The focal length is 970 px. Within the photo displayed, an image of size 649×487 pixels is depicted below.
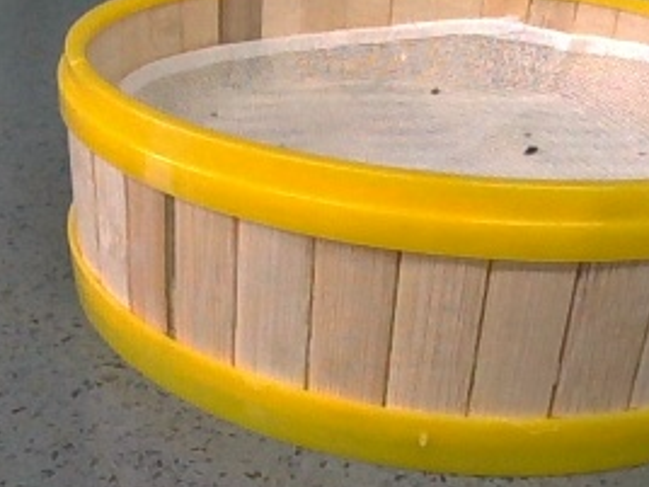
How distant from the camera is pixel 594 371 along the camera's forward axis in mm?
202

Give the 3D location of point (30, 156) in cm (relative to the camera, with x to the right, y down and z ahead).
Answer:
(-11.3, -3.3, 37.4)

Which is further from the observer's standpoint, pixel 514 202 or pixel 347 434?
pixel 347 434

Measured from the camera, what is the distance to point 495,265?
18.9 centimetres

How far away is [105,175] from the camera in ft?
0.739

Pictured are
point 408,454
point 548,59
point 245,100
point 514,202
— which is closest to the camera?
point 514,202

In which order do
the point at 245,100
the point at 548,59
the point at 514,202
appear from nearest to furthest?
the point at 514,202
the point at 245,100
the point at 548,59

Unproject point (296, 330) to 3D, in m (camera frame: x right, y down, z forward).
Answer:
(-0.006, 0.019, 0.204)

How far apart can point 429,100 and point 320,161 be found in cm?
18.1

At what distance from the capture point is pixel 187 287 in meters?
0.214

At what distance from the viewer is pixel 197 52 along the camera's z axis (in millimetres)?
346

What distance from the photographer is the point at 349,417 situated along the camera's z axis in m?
0.207

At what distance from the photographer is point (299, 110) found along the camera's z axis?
347 millimetres

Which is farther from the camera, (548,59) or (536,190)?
(548,59)

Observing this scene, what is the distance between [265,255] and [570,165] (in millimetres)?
146

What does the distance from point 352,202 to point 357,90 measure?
0.611 feet

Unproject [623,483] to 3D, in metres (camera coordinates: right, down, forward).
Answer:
(0.066, 0.053, 0.211)

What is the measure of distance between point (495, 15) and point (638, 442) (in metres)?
0.215

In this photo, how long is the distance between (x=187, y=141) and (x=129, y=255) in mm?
37

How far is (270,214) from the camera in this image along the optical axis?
194mm

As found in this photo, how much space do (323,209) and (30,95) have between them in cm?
29.3

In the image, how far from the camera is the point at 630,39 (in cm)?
36.1

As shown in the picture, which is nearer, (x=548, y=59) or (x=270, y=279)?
(x=270, y=279)
